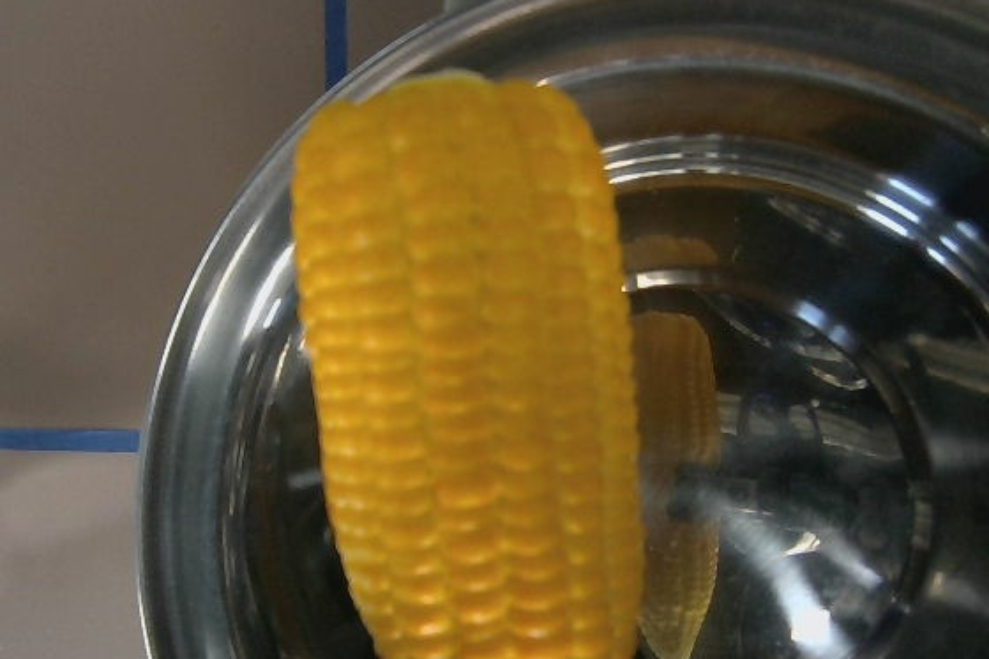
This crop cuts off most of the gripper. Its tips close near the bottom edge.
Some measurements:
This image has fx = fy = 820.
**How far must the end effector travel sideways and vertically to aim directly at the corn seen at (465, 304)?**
For the TCP to aim directly at the corn seen at (465, 304), the required in-plane correction is 0.7 centimetres to the left and 6.9 centimetres up.

